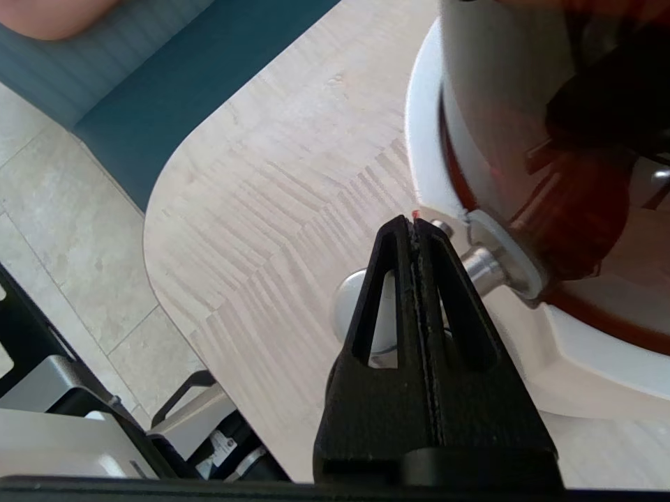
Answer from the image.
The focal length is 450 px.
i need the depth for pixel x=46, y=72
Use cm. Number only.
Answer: 95.8
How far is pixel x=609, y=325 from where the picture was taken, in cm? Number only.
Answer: 12.1
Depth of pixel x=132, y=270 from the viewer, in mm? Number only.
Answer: 1448
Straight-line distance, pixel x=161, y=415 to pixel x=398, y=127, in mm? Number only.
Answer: 860
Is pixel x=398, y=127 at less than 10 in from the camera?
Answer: no
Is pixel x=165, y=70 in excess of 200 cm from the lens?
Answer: no
